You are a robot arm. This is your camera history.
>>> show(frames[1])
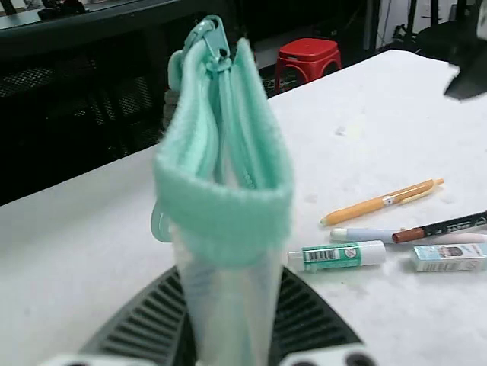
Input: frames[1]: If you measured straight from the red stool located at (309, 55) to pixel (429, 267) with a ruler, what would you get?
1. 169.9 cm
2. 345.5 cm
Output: 1
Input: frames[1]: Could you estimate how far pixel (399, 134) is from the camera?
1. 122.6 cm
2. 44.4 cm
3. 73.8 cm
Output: 2
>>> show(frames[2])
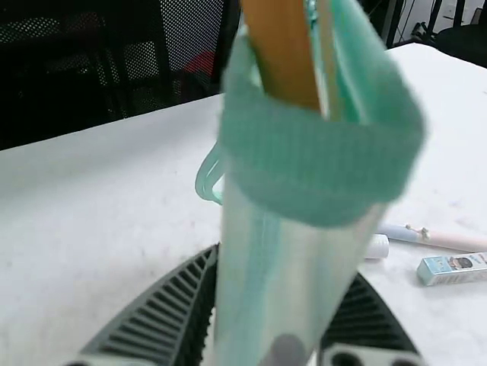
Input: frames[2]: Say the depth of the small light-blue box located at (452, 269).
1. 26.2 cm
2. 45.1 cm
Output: 1
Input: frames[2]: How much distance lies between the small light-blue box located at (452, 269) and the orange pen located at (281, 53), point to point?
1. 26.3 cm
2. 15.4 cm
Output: 1
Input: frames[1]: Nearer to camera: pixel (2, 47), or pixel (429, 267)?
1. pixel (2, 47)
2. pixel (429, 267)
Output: 2
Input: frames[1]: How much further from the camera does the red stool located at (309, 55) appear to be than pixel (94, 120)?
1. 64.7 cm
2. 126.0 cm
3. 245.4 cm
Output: 2
